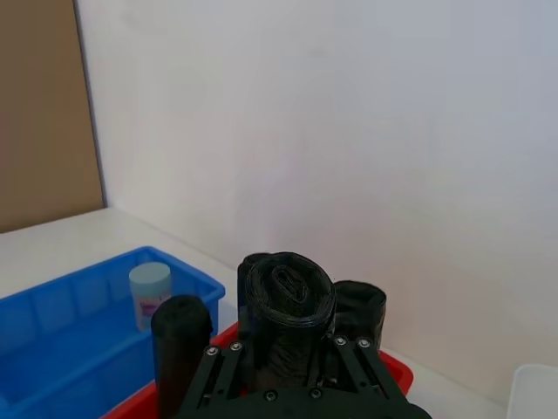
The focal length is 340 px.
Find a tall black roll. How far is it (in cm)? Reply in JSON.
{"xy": [289, 291], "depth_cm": 14.4}
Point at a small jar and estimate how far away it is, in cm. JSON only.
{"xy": [150, 278], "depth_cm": 41.7}
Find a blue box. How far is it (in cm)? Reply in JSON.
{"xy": [76, 355], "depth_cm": 40.5}
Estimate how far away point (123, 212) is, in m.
0.795
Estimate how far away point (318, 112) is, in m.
0.419
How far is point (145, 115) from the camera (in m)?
0.655
